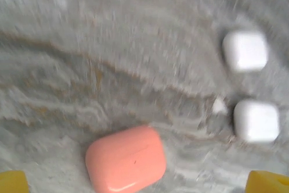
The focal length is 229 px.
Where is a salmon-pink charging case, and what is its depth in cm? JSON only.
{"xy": [126, 162], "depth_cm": 15.5}
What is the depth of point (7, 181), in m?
0.079
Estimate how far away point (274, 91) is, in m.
0.289
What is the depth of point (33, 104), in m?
0.155
